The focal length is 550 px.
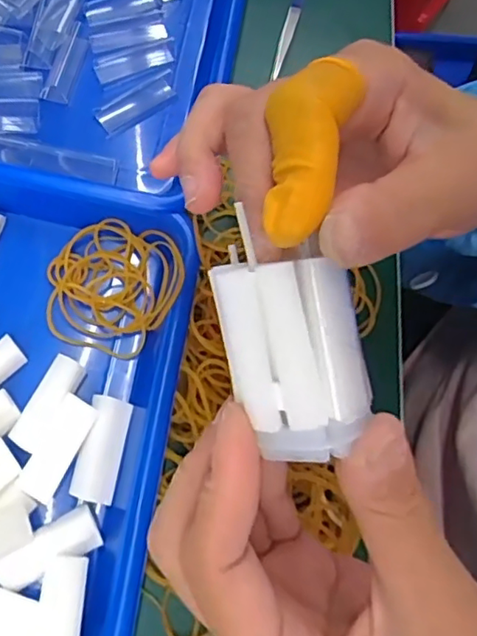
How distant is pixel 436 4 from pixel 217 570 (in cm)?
125.2

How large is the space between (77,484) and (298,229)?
0.575 ft

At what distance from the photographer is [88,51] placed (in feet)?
1.062

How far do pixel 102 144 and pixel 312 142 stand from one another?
20.1 centimetres

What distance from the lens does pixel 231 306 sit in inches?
6.62

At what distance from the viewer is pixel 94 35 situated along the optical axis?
12.82 inches

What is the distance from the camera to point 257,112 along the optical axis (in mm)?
162

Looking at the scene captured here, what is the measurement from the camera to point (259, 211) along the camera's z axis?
0.167 metres

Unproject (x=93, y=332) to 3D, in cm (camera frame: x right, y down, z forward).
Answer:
(-7.9, 0.5, 29.2)

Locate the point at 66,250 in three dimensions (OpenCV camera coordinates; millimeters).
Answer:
(-97, -38, 294)

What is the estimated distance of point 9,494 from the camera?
0.826 ft

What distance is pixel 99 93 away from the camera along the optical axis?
32.1 cm

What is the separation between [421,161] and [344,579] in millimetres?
141

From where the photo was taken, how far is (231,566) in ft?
0.553

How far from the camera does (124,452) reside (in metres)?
0.283

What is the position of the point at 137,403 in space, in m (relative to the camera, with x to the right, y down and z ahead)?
(-0.054, 0.039, 0.289)
